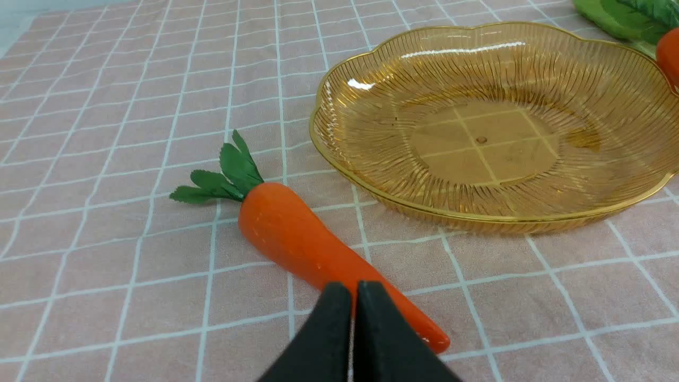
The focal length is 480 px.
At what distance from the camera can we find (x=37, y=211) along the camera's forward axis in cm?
34.8

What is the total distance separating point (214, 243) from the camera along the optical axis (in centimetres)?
30.7

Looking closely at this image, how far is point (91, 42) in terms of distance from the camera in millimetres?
580

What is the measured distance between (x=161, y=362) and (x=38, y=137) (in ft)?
0.943

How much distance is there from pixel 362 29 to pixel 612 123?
11.13 inches

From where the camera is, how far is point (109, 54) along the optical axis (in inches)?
21.59

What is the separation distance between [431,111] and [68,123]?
0.328 meters

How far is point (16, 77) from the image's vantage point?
20.79 inches

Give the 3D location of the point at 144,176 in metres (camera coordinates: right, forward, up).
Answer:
(-0.151, 0.368, 0.015)

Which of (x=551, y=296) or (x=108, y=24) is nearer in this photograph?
(x=551, y=296)

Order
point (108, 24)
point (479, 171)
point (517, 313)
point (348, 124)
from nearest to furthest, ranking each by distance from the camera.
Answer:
point (517, 313), point (479, 171), point (348, 124), point (108, 24)

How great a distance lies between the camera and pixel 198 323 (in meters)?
0.263

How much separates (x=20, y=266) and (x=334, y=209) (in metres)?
0.205

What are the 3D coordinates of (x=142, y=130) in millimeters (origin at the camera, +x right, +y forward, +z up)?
(-173, 419, 58)

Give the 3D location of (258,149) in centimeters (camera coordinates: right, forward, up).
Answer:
(-6.6, 38.0, 3.7)

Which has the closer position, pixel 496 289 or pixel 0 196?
pixel 496 289

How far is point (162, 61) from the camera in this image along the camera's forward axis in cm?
52.0

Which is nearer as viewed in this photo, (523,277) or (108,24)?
(523,277)

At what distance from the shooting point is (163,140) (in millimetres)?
405

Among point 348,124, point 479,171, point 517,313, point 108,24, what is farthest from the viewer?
point 108,24

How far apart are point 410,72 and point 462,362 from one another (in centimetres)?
26.1

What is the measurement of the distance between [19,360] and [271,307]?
0.136 meters

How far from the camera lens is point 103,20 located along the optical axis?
63.3 cm
